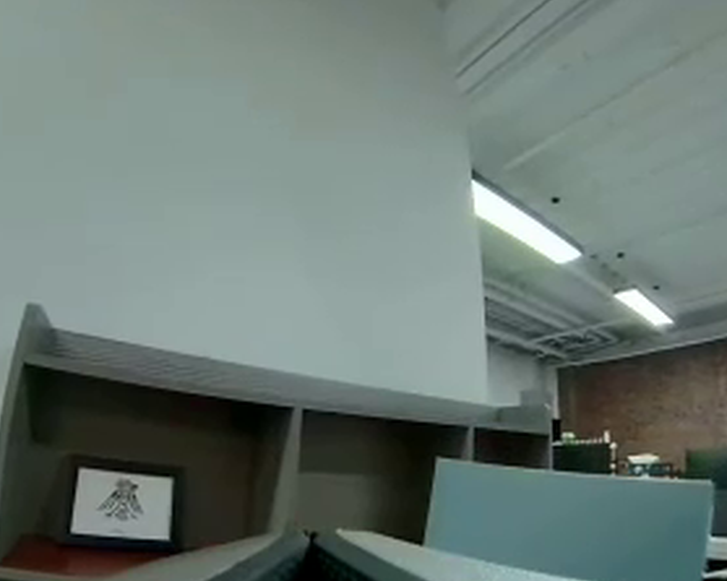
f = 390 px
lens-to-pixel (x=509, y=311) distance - 4.32 m.
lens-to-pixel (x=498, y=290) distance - 3.76 m.
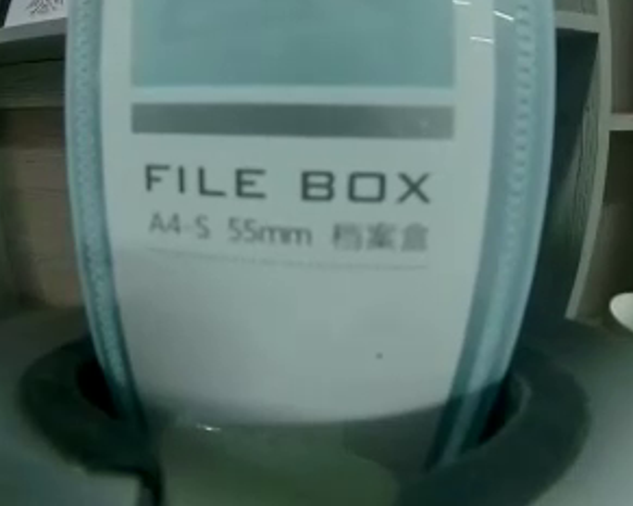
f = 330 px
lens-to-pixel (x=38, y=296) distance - 0.38 m.
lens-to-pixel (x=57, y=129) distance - 0.28 m.
